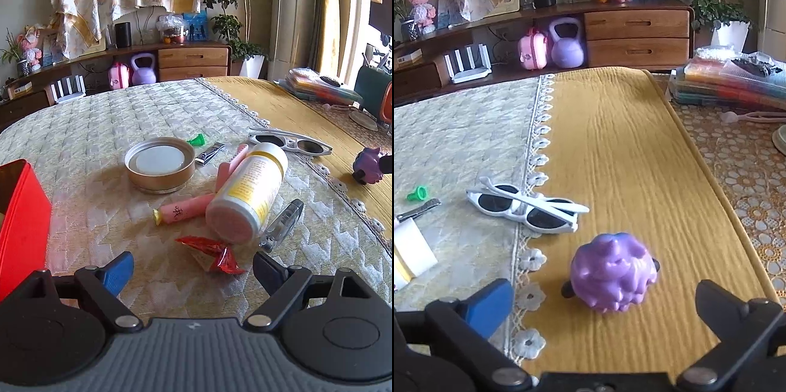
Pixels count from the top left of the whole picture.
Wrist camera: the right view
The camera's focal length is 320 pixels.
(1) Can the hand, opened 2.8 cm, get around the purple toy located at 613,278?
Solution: No.
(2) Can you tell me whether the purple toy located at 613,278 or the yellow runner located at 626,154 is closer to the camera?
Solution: purple toy
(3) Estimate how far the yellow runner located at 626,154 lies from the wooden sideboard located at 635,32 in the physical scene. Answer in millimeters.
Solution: 1312
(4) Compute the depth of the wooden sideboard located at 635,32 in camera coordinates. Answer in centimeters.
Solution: 139.2
